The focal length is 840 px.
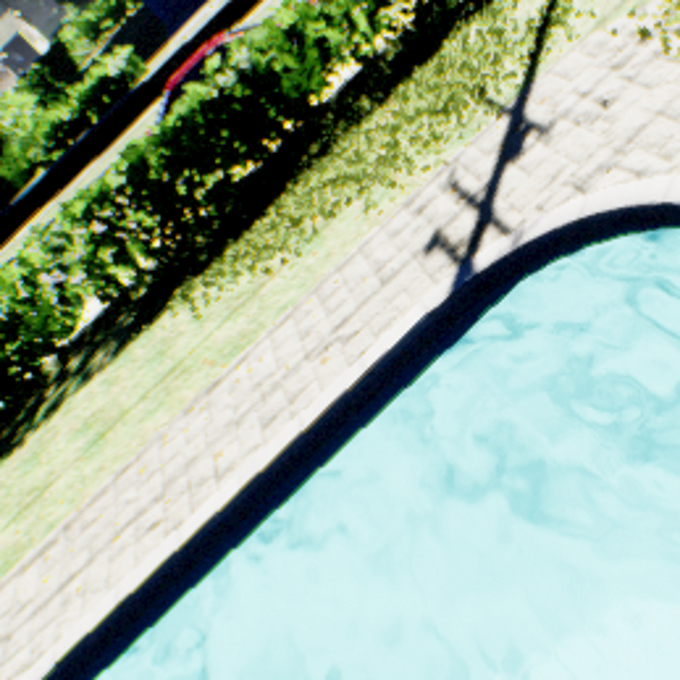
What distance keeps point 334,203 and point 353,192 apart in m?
0.30

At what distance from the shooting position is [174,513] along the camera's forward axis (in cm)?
949

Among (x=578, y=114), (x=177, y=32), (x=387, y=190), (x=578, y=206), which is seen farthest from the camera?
(x=177, y=32)

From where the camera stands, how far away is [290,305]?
10959 millimetres

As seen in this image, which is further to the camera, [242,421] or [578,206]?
[242,421]

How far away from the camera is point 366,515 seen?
9.21 m

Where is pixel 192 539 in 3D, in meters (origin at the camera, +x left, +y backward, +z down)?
(1.33, -8.85, 1.96)

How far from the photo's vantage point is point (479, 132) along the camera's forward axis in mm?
10284

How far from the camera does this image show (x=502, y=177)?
906cm

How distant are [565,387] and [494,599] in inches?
102

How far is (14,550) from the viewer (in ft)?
39.9

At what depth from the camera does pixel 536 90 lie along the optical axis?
9.88 m

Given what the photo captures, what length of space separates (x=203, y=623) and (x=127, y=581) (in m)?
0.90

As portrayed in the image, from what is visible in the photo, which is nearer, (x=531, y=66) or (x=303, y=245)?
(x=531, y=66)

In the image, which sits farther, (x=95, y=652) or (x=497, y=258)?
(x=95, y=652)

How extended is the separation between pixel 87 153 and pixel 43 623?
910 inches

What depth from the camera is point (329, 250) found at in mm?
11232

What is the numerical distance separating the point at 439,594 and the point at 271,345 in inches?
141

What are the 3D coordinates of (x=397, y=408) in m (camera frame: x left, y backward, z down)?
(-0.65, -8.71, 0.70)

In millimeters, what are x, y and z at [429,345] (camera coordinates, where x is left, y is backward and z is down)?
(-948, -8471, 49)

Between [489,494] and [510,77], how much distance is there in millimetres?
5316

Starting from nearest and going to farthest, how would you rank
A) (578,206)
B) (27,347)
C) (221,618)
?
1. (578,206)
2. (221,618)
3. (27,347)

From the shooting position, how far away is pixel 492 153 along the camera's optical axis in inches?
379
